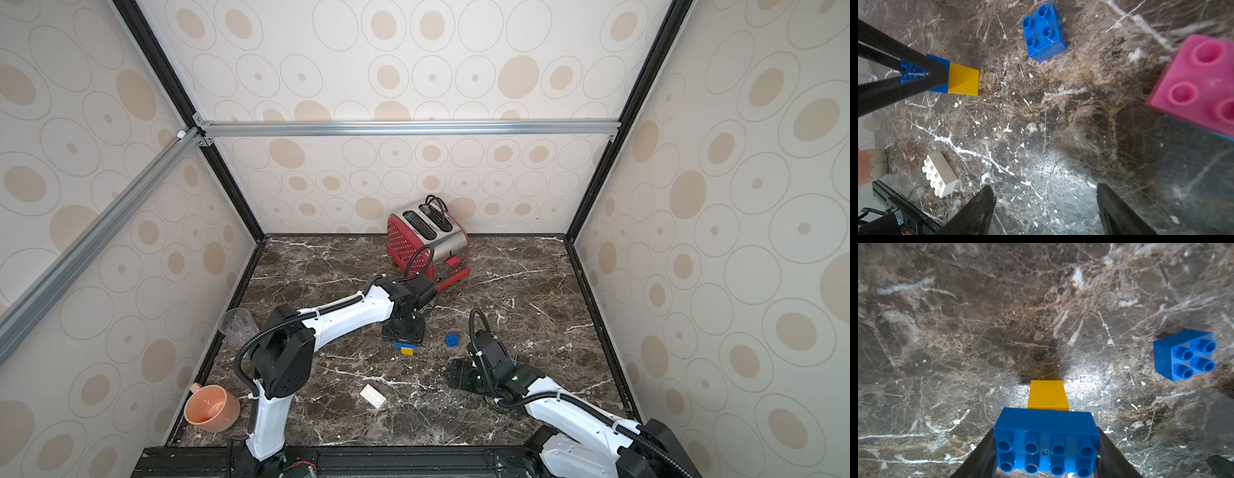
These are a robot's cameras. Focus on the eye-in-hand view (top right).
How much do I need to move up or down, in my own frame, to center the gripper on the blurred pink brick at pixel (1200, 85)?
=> Up by 0.074 metres.
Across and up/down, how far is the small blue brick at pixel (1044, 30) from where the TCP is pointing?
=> Left by 0.002 metres, then up by 0.098 metres.
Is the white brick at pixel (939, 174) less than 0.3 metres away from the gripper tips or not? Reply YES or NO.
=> YES.
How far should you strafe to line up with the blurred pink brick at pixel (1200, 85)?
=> Right by 0.065 metres.
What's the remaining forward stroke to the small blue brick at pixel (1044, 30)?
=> Approximately 0.061 metres.
